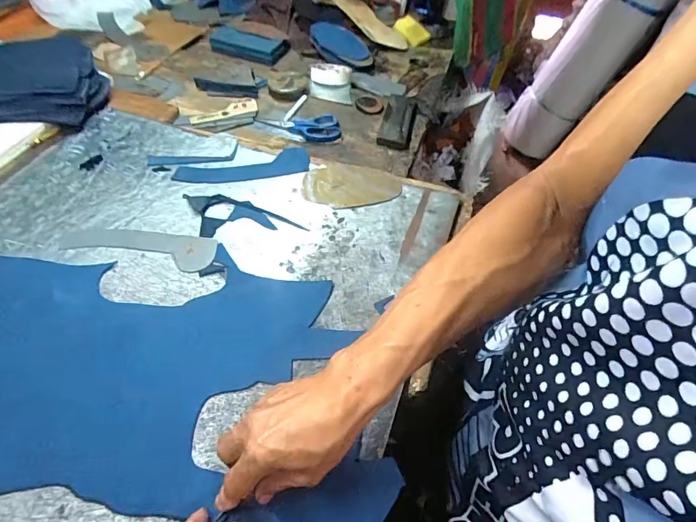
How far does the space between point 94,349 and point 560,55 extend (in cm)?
219.4

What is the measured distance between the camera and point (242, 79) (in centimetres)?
81.2

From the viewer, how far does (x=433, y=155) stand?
3.872 feet

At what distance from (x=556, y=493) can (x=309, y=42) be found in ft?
3.188

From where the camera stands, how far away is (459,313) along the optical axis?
1.089 ft

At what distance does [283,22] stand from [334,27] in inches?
5.12

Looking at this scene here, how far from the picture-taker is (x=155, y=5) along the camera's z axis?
41.15 inches

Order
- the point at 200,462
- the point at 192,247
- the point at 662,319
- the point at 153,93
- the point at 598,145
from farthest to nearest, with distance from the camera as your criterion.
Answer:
the point at 153,93
the point at 192,247
the point at 200,462
the point at 598,145
the point at 662,319

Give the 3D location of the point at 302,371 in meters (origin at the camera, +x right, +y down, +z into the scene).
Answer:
(-0.049, 0.119, 0.454)

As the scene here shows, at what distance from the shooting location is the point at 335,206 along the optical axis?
0.602m

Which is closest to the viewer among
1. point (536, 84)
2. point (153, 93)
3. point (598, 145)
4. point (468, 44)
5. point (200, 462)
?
point (598, 145)

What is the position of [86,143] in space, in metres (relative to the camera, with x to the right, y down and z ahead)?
(-0.422, -0.190, 0.680)

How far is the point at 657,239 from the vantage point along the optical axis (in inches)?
9.12

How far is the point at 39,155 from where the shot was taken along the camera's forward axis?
650 millimetres

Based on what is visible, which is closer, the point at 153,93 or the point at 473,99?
the point at 153,93

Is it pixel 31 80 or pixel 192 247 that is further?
pixel 31 80

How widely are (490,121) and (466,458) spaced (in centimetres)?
90.8

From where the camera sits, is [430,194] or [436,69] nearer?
[430,194]

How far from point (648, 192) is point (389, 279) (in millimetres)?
319

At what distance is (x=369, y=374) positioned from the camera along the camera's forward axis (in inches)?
12.70

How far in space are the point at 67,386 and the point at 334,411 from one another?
0.311 meters

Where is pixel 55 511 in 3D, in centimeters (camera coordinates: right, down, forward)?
(-25.3, 21.7, 36.6)

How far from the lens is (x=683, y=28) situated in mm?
234
